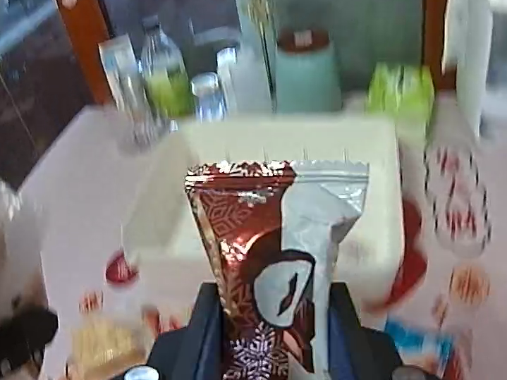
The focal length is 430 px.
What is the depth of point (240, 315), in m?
0.104
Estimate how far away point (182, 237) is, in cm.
57.0
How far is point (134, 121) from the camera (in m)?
0.760
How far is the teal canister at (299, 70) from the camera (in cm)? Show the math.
Real size ≈ 9.9 cm
Edge pixels: (275, 71), (337, 70)
Size in the image = √((337 - 275)² + (71 - 70)²) = 62 px
Depth = focal length · real size / size in the image = 430 · 9.9 / 62 = 68.7 cm
